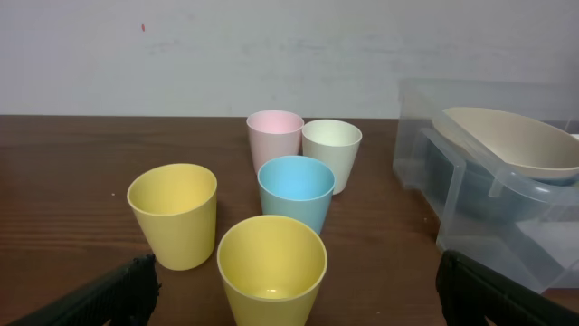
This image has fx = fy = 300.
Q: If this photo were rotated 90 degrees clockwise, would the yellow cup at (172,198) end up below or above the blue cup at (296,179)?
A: Above.
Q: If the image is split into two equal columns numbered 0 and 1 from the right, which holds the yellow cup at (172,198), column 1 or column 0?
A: Column 1.
